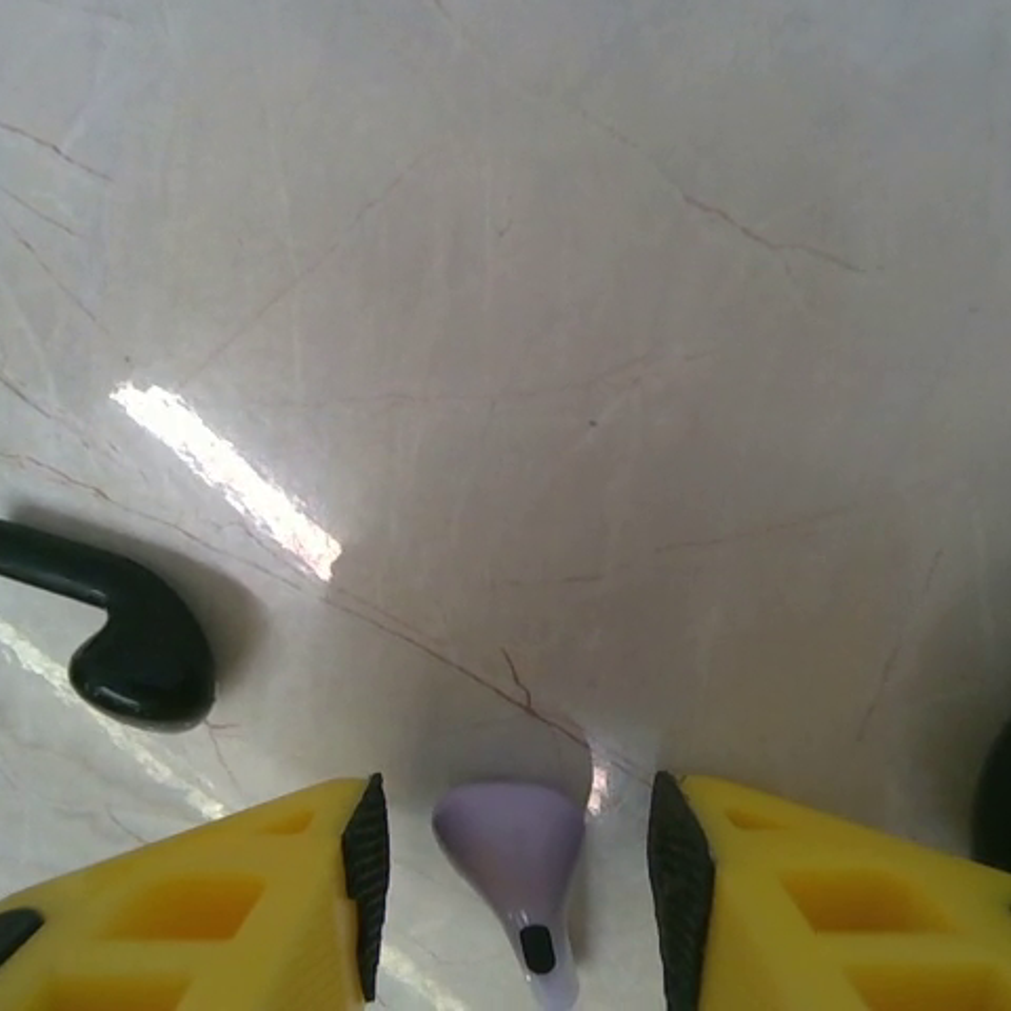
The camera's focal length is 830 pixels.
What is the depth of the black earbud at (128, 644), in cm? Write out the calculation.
Physical span ≈ 2.9 cm
Opposite edges: (33, 527), (193, 723)
Span in the image = sqrt((193 - 33)^2 + (723 - 527)^2) = 253 px
Depth = focal length * physical span / span in the image = 830 * 2.9 / 253 = 9.5 cm
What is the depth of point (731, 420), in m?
0.078
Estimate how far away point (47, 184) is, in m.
0.082
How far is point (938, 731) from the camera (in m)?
0.084
